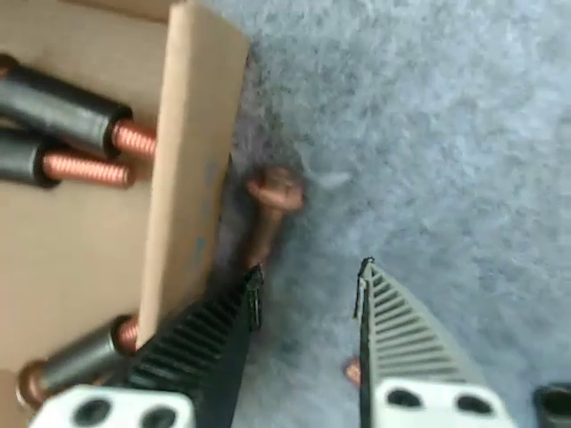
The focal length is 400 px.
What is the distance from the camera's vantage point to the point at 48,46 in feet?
0.429

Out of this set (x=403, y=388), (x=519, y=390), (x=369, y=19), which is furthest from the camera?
(x=519, y=390)

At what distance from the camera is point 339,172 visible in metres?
0.132

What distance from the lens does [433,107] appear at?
0.405 feet

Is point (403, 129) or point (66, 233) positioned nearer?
point (403, 129)

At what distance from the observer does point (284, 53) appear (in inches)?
4.90

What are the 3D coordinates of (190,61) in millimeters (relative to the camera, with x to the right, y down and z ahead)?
(-19, -30, 81)

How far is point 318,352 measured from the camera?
0.501 feet

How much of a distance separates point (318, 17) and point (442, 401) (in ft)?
0.346

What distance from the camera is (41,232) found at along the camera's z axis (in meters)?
0.150

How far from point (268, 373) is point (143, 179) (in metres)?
0.088

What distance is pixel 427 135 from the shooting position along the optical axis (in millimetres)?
126

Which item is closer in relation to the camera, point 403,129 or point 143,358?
point 143,358

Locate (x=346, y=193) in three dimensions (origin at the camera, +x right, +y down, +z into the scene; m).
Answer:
(0.020, -0.007, 0.134)

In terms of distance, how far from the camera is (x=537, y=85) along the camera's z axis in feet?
0.388

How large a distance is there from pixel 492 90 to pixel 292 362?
0.116 metres

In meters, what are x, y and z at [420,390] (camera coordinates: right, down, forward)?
(0.026, 0.034, 0.077)

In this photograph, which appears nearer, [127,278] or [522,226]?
[522,226]

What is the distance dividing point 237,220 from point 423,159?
0.065 metres

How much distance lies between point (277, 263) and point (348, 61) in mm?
71

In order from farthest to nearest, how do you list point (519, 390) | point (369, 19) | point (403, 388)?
1. point (519, 390)
2. point (369, 19)
3. point (403, 388)

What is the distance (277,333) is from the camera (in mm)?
152

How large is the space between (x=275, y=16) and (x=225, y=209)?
6.4 centimetres
